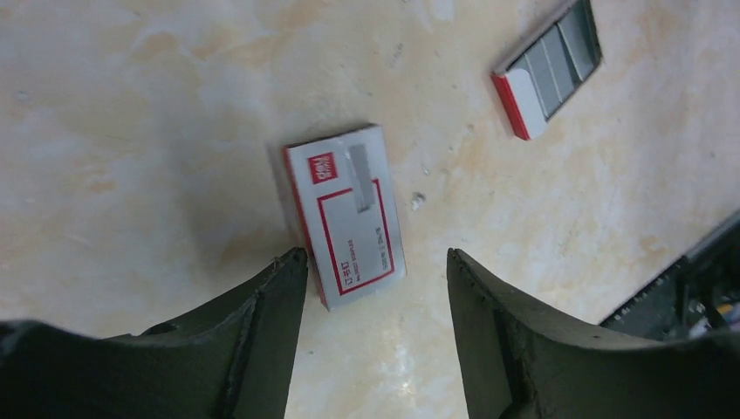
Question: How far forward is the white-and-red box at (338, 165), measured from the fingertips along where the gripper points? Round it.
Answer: around 2 cm

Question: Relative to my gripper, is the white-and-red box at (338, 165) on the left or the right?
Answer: left

